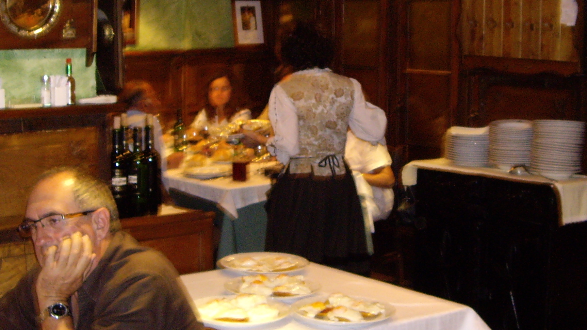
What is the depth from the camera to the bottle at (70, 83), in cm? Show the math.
Edge pixels: (68, 58), (73, 104)
Actual span parallel to the image plane ≈ 14.0 cm
Span in pixels = √((73 − 68)² + (104 − 58)²) = 46 px
Focal length ≈ 1150 px
Distance from the camera = focal length × actual span ÷ span in pixels = 1150 × 14.0 ÷ 46 = 350.0 cm
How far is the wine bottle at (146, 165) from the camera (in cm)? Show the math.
Edge pixels: (144, 126), (149, 214)
Actual span parallel to the image plane ≈ 29.5 cm
Span in pixels = √((149 − 144)² + (214 − 126)²) = 88 px
Distance from the camera = focal length × actual span ÷ span in pixels = 1150 × 29.5 ÷ 88 = 385.5 cm
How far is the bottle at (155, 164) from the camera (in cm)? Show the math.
Edge pixels: (152, 114), (156, 214)
Actual span parallel to the image plane ≈ 34.0 cm
Span in pixels = √((156 − 152)² + (214 − 114)²) = 100 px
Distance from the camera = focal length × actual span ÷ span in pixels = 1150 × 34.0 ÷ 100 = 391.0 cm
